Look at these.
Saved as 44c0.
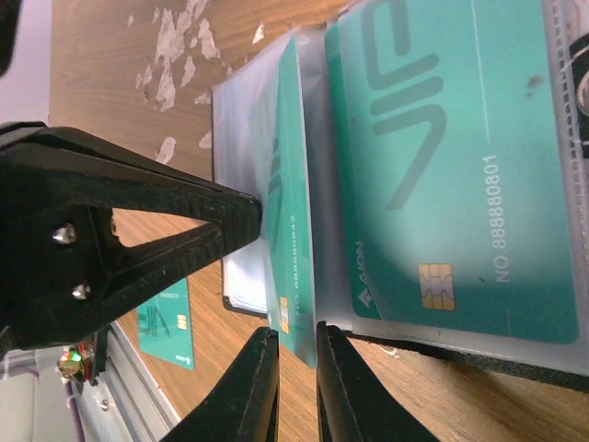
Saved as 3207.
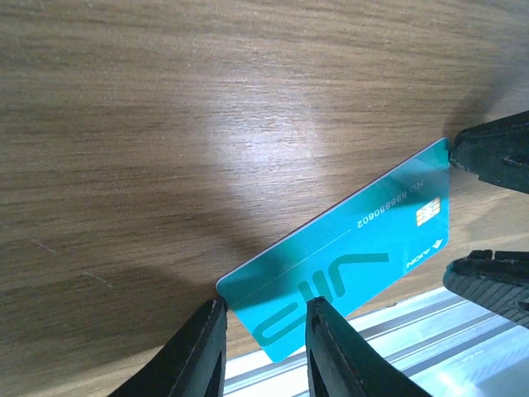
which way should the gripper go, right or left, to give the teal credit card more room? left
